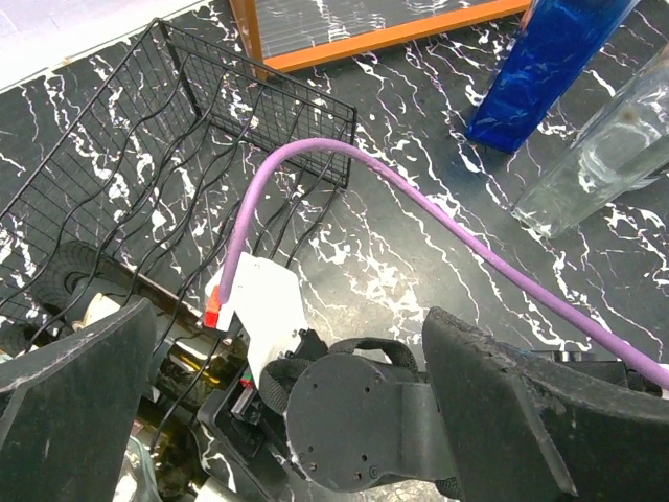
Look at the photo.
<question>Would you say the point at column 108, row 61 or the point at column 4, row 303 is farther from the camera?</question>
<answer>The point at column 108, row 61.</answer>
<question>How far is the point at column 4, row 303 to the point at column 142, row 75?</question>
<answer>Roughly 308 millimetres.</answer>
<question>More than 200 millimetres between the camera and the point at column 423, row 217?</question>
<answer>Yes.</answer>
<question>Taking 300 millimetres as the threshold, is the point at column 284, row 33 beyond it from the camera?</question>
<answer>Yes.</answer>
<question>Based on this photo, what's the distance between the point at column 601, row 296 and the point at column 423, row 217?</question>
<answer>Roughly 192 millimetres.</answer>
